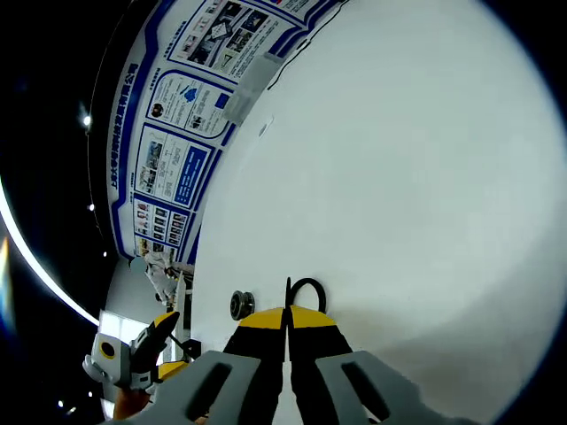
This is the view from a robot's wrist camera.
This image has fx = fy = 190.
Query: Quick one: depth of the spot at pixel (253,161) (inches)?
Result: 16.9 inches
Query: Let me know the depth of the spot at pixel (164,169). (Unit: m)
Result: 2.122 meters
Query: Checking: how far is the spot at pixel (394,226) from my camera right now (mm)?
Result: 103 millimeters
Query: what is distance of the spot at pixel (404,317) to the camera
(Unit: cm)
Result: 7.8 centimeters
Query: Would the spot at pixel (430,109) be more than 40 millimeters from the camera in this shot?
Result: yep
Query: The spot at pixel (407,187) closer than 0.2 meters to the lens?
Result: yep
